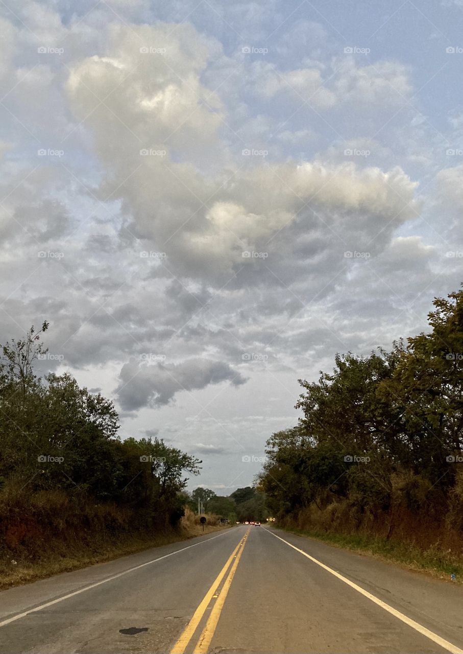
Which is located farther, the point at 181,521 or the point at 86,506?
the point at 181,521

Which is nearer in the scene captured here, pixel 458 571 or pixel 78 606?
pixel 78 606

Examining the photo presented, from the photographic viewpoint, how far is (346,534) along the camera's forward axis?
3091 cm

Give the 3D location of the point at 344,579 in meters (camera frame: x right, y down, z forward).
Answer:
(2.93, 6.53, 12.90)

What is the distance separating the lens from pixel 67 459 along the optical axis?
22266 millimetres

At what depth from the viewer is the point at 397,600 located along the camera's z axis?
379 inches

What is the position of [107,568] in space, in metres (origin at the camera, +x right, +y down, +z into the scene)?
(-4.32, 8.39, 17.31)

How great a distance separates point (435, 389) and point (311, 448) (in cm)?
2006

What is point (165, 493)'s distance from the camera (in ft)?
142

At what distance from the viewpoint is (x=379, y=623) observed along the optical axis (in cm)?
755

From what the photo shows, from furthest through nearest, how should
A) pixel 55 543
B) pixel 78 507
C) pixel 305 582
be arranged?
1. pixel 78 507
2. pixel 55 543
3. pixel 305 582

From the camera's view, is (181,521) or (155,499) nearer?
(155,499)

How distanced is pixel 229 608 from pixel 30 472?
1324cm

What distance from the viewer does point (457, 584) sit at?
12.1m

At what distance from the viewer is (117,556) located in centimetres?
2308

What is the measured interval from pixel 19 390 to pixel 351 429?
17.4m

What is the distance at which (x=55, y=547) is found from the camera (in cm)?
1903

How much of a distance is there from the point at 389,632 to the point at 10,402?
1631cm

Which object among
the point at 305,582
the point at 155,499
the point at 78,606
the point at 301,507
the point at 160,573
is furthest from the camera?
the point at 301,507

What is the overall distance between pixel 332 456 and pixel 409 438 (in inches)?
412

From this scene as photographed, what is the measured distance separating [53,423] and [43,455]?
4.18 feet

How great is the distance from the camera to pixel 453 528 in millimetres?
16656

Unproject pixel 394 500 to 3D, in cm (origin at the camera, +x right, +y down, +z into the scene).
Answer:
(756, 805, 2309)
